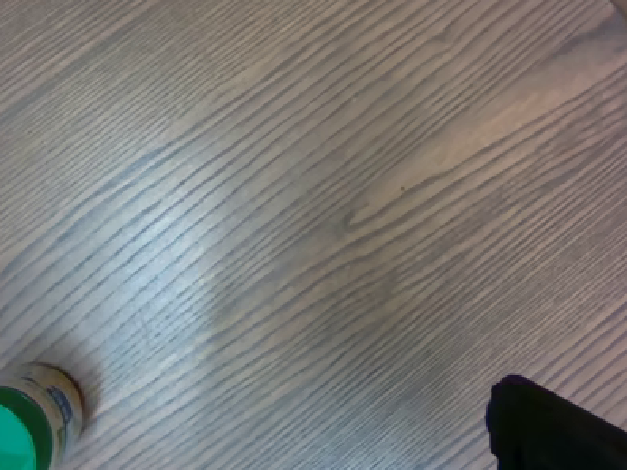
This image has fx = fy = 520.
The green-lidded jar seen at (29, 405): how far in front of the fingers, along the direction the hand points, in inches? 5 inches
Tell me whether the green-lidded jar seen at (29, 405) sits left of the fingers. yes
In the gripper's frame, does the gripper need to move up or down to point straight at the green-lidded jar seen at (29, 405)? down
